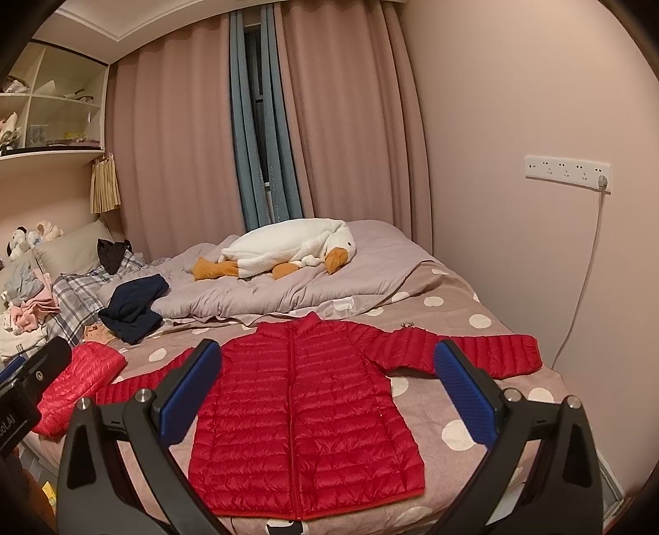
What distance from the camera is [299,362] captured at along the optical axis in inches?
22.54

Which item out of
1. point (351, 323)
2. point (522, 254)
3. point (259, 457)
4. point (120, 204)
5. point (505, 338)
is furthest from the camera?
point (120, 204)

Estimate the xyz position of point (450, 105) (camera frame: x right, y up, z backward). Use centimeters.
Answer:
(65.4, 89.6, -106.1)

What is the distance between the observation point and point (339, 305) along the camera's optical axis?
804mm

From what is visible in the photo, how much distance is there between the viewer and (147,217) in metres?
1.46

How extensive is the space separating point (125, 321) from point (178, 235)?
939 mm

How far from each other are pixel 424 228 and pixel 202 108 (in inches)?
66.36

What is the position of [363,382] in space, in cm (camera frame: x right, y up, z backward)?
(6.7, -22.9, -48.0)

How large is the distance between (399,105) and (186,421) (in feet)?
5.68

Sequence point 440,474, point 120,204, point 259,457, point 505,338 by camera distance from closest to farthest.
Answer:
point 440,474 < point 259,457 < point 505,338 < point 120,204

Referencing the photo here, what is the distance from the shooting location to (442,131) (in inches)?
47.83

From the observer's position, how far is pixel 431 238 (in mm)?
1619

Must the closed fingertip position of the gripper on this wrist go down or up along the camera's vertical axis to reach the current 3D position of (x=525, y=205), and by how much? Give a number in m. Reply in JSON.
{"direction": "up", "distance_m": 0.292}

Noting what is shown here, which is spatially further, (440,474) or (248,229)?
(248,229)

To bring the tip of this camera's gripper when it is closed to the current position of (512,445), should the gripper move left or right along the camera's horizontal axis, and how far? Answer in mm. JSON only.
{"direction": "right", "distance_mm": 54}

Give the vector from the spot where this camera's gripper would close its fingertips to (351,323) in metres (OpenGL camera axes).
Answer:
(0.056, -0.108, -0.551)

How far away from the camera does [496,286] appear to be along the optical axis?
105.3cm

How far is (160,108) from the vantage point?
1.21 meters

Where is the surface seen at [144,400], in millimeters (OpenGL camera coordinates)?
(-67, -47, -65)

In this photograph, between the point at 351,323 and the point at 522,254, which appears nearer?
the point at 351,323

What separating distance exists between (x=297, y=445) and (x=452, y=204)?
1.41 m

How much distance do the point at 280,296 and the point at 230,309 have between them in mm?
181

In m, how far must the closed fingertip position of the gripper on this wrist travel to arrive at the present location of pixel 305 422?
0.36

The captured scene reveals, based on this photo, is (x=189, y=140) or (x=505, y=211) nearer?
(x=505, y=211)

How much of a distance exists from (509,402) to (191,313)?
0.97m

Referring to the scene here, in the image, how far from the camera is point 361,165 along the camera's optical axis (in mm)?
1464

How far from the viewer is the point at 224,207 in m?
1.52
